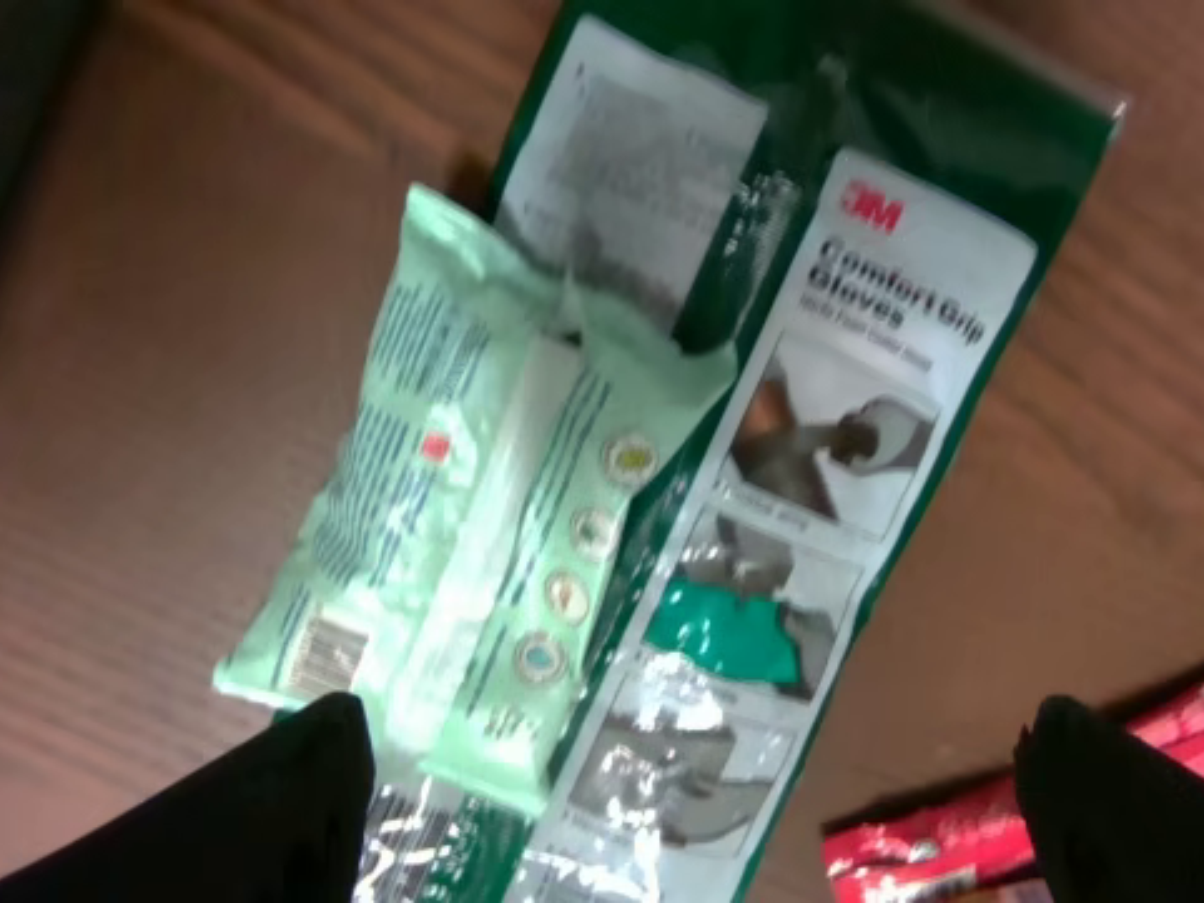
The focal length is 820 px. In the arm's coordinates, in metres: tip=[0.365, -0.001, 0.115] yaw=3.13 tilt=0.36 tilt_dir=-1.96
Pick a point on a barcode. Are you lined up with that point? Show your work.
Barcode: pixel (329, 648)
Where the gripper would land: (626, 536)
Error right in the image ≈ -0.068 m
Error up in the image ≈ -0.022 m
Image right, in the arm's axes = (cos(yaw), sin(yaw)) = (cos(3.13), sin(3.13)) = (-1.000, 0.012)
Image up, in the arm's axes = (-sin(yaw), cos(yaw)) = (-0.012, -1.000)
Move = error right × image right + error up × image up = -0.068 × (-1.000, 0.012) + (-0.022) × (-0.012, -1.000) = (0.068, 0.021) m
Target = tip + move = (0.365, -0.001) + (0.068, 0.021) = (0.433, 0.020) m
Distance to move = √(0.068² + 0.021²) = 0.071 m
Lined up (within 0.02 m)? 0.071 ≥ 0.02, so no
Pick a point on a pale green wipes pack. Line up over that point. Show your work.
Pale green wipes pack: pixel (525, 422)
Where the gripper would land: (626, 536)
Error right in the image ≈ -0.023 m
Error up in the image ≈ 0.031 m
Image right, in the arm's axes = (cos(yaw), sin(yaw)) = (cos(3.13), sin(3.13)) = (-1.000, 0.012)
Image up, in the arm's axes = (-sin(yaw), cos(yaw)) = (-0.012, -1.000)
Move = error right × image right + error up × image up = -0.023 × (-1.000, 0.012) + 0.031 × (-0.012, -1.000) = (0.023, -0.031) m
Target = tip + move = (0.365, -0.001) + (0.023, -0.031) = (0.388, -0.032) m
Distance to move = √(0.023² + (-0.031)²) = 0.039 m
Lined up to begin with (within 0.02 m)? 0.039 ≥ 0.02, so no
